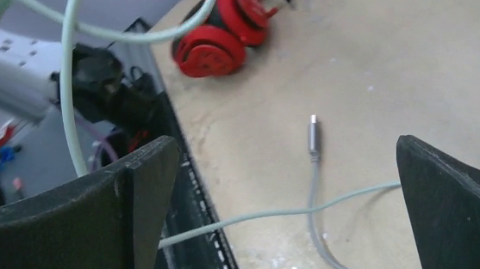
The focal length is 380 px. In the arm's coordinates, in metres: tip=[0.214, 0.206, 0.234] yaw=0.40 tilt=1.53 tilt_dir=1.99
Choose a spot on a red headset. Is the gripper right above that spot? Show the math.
Red headset: at (208, 51)
Where the gripper would land: (426, 260)
Gap right in the picture: about -0.207 m
Gap up in the picture: about 0.274 m
Picture right, in the arm's axes = (cos(yaw), sin(yaw)) = (cos(0.40), sin(0.40)) = (0.921, 0.389)
Picture up, in the arm's axes = (-sin(yaw), cos(yaw)) = (-0.389, 0.921)
Move = gap right * picture right + gap up * picture up = -0.207 * (0.921, 0.389) + 0.274 * (-0.389, 0.921) = (-0.297, 0.172) m
Goal = tip + move = (0.214, 0.206) + (-0.297, 0.172) = (-0.083, 0.378) m
Distance to move = sqrt((-0.297)^2 + 0.172^2) = 0.343 m
Lined up (within 0.02 m)? 0.343 >= 0.02, so no
